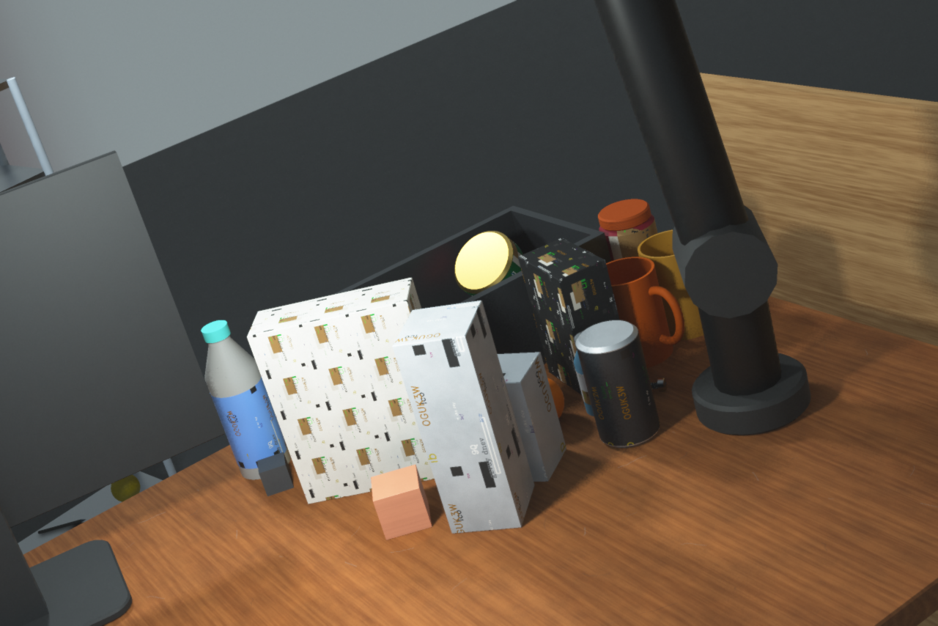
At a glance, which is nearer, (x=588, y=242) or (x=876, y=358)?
(x=876, y=358)

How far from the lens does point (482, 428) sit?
1356 mm

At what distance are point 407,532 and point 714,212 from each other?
0.449 meters

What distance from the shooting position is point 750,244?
1.360 metres

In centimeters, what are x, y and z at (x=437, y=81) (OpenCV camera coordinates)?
(-13.1, -97.5, 593.8)

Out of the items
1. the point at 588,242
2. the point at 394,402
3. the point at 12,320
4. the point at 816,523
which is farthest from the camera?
the point at 588,242

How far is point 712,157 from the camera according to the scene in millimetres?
1345

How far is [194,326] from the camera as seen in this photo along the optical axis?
13.699 feet

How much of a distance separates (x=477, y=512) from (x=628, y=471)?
0.164 metres

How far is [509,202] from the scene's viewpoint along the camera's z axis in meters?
4.418

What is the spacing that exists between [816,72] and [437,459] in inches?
146.53

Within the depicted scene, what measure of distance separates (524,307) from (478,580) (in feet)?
1.387

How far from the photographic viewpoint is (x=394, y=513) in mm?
1434

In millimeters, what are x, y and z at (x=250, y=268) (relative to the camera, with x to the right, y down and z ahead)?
(-696, -141, 4493)

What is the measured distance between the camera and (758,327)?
55.89 inches

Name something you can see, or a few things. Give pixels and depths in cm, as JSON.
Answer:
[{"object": "can", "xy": [486, 262], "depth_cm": 172.1}]

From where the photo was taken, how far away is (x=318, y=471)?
1532 mm

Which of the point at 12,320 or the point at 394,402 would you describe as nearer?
the point at 12,320
